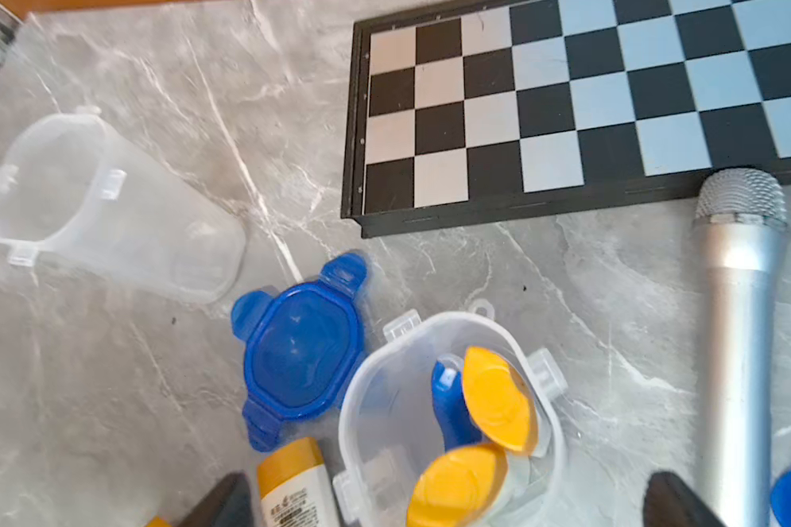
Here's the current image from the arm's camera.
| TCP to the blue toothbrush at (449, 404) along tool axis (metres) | 0.10 |
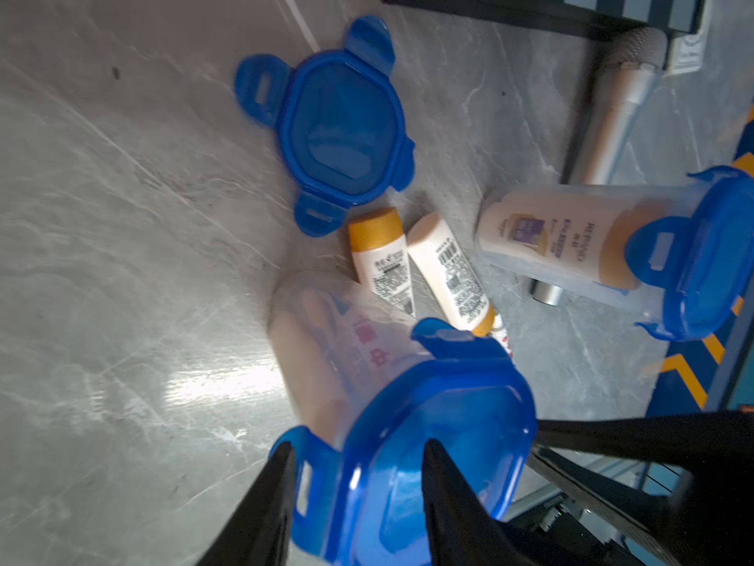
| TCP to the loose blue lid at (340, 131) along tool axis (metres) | 0.15 |
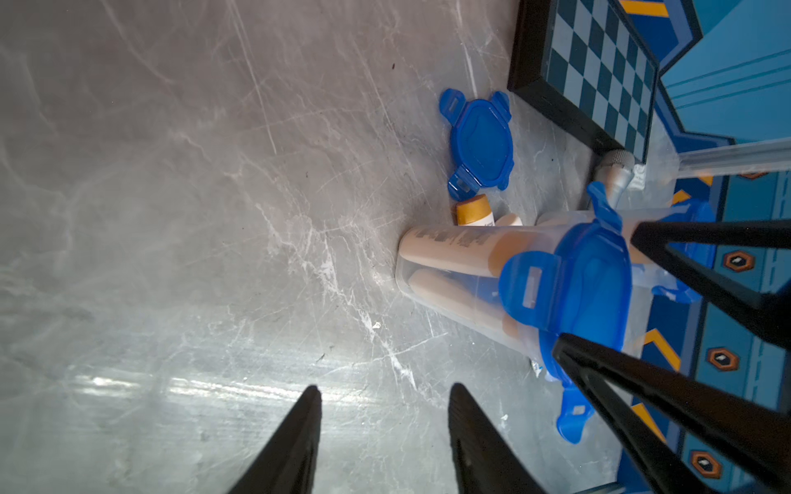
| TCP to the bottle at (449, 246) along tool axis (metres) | 0.12 |
